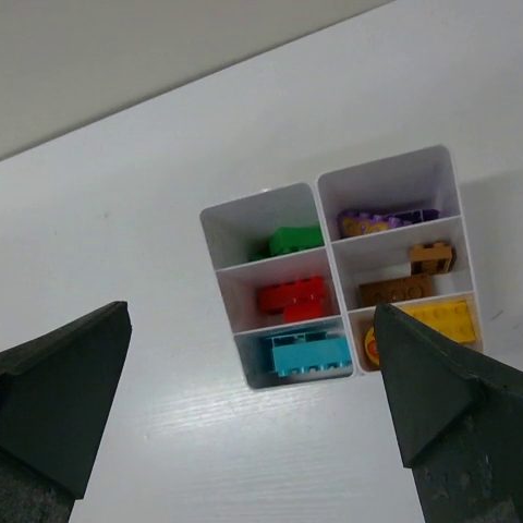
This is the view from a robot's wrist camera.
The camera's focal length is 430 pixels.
Straight-line range from the fingertips to the orange-brown lego near 429,260: 238 millimetres.
